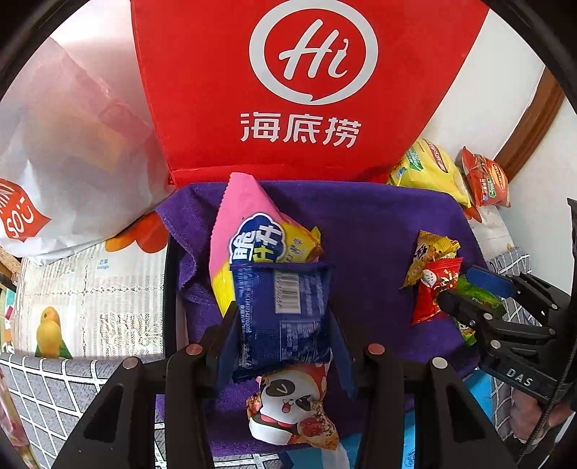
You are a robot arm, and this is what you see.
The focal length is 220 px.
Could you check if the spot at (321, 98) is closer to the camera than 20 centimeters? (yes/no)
Yes
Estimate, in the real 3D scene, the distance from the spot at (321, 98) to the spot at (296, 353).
Approximately 0.161 meters
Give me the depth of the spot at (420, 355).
Approximately 0.162 meters
